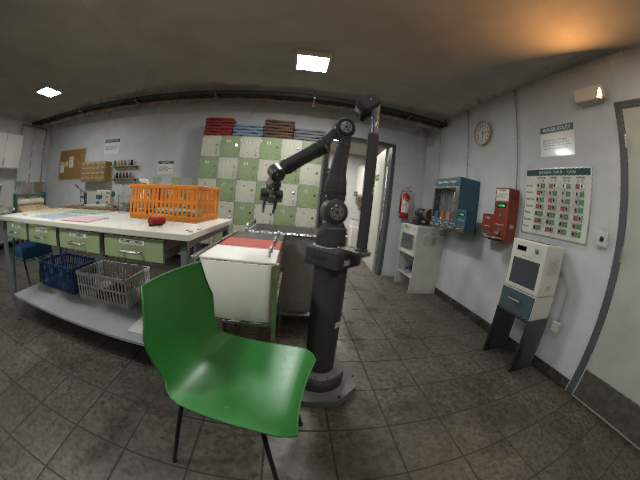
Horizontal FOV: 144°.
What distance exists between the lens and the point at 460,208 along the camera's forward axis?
2.442 meters

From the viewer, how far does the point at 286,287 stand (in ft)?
6.537

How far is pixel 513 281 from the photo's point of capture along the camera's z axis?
1550mm

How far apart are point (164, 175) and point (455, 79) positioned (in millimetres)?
4119

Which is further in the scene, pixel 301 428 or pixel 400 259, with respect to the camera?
pixel 400 259

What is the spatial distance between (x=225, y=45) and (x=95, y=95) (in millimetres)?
2534

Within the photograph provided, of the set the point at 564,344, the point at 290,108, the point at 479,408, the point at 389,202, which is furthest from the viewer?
the point at 389,202

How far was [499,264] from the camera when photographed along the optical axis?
2069 mm

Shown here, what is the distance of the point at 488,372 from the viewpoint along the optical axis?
142.9cm

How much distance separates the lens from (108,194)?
9.607 ft

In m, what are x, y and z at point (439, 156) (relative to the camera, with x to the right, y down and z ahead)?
(1.749, -1.222, 3.296)

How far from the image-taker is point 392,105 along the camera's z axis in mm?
3009

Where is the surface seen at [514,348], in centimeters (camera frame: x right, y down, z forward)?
(174.7, 97.5, 166.2)

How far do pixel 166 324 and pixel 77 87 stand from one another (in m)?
3.864

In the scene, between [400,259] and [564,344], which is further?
[400,259]

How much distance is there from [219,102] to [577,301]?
478.6 cm

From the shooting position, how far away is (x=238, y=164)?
3167 millimetres

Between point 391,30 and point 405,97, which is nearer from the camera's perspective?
point 391,30

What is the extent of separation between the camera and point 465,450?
31.24 inches

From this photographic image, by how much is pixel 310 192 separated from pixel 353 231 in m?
2.897

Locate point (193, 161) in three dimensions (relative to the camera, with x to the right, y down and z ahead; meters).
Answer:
(-1.925, -1.195, 3.409)

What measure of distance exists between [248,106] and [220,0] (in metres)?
2.278

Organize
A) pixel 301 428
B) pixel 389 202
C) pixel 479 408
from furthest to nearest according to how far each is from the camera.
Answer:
pixel 389 202
pixel 479 408
pixel 301 428
